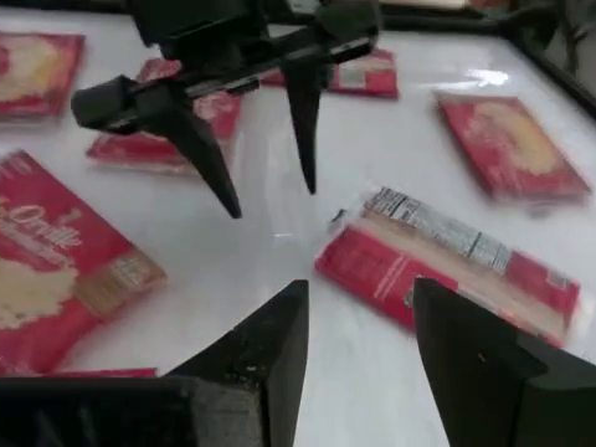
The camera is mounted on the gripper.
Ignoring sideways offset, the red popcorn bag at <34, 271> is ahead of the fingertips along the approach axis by 10.3 centimeters.
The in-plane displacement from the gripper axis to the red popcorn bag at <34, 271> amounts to 17.2 centimeters left and 4.6 centimeters down.
